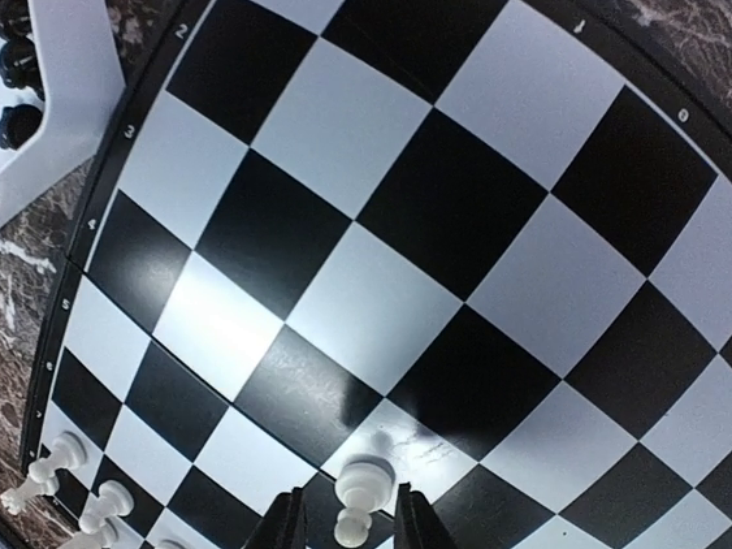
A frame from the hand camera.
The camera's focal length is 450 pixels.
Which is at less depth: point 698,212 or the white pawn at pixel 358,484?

point 698,212

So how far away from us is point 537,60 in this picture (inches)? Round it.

3

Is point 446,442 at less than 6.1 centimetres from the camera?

No.

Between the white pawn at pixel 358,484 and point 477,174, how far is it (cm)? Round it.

9

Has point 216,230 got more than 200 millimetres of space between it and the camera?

No.

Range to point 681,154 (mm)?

82

